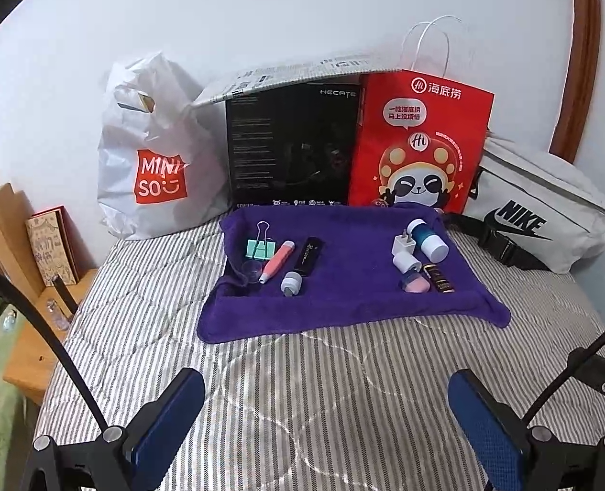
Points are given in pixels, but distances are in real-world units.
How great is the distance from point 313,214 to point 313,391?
29.0cm

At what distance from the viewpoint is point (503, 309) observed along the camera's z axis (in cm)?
31.7

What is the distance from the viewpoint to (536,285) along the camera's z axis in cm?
39.3

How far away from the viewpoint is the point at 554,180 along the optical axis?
1.211 feet

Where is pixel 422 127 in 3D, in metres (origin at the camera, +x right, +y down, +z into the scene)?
(0.193, -0.202, 0.432)

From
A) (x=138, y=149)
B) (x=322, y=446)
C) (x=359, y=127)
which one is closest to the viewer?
(x=322, y=446)

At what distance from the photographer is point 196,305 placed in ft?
1.162

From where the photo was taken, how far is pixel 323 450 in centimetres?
21.1

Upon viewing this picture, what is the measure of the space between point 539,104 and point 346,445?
0.790m

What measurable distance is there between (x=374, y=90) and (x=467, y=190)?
26.5cm

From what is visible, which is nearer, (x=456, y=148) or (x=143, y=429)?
(x=143, y=429)

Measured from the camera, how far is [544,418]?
0.205m

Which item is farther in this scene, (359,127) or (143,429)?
(359,127)

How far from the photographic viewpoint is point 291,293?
0.354 metres

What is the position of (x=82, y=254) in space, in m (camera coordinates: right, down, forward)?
(-0.622, -0.002, 0.659)

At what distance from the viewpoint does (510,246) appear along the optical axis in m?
0.421

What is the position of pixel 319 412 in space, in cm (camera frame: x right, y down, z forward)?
(1.4, 15.7, 24.4)

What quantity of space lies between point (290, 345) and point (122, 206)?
1.188 feet

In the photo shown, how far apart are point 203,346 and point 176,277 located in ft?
0.442

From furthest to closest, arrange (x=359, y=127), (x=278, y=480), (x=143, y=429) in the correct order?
1. (x=359, y=127)
2. (x=278, y=480)
3. (x=143, y=429)

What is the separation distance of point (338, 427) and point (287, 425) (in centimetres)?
4.7

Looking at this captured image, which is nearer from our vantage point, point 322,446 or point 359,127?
point 322,446

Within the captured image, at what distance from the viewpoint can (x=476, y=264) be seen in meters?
0.432
